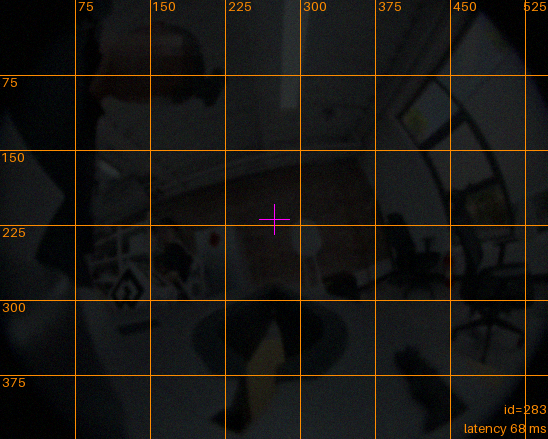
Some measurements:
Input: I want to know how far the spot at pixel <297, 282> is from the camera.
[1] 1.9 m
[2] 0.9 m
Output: 1
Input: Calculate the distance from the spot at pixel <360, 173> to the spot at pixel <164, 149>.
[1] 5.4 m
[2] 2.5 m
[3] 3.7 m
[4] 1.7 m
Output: 3
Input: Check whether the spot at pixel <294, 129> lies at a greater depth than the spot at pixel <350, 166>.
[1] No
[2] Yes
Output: 1
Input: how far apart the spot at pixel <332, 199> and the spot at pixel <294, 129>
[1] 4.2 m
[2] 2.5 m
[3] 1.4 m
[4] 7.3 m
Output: 3
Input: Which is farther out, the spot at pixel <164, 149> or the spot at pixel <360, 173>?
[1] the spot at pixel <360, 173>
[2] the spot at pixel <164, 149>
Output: 1
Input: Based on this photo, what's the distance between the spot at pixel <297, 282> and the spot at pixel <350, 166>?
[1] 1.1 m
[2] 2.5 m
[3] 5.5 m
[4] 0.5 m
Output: 2
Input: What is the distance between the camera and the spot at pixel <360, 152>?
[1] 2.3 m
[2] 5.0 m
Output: 1
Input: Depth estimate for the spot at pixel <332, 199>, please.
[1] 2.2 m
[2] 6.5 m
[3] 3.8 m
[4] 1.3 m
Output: 1
